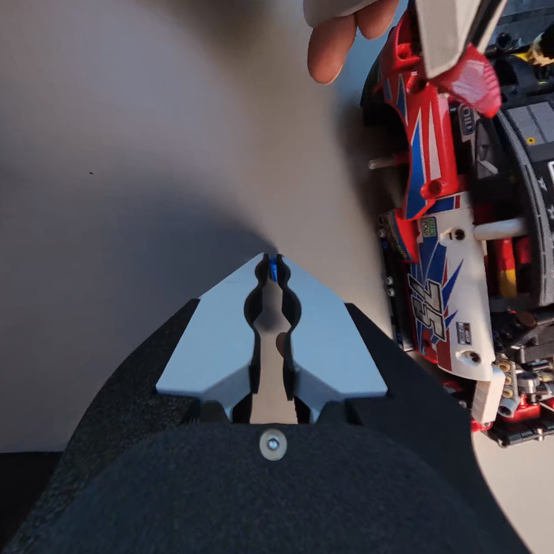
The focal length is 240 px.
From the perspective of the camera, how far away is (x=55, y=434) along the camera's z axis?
15.6 cm

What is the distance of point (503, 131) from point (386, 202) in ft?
0.21

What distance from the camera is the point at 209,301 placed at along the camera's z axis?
0.09 m

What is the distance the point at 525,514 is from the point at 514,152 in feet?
0.92

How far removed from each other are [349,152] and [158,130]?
11.9 centimetres

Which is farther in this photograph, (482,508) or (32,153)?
(32,153)

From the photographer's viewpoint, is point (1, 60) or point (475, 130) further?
point (1, 60)

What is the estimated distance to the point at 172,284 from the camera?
0.15 meters

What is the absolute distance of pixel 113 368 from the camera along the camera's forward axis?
15.5 centimetres

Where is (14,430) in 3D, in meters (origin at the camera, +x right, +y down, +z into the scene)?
(-0.172, 0.100, 0.153)

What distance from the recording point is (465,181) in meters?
0.11

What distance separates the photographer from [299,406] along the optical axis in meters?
0.17

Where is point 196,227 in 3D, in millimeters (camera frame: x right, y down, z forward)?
(-51, -31, 150)

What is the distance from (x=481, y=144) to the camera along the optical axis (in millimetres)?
101

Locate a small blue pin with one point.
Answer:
[273, 271]

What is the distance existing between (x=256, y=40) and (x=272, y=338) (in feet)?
0.60

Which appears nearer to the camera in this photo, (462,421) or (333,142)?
(462,421)

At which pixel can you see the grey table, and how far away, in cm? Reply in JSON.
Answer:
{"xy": [145, 148], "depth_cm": 14.3}

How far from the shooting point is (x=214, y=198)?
150mm
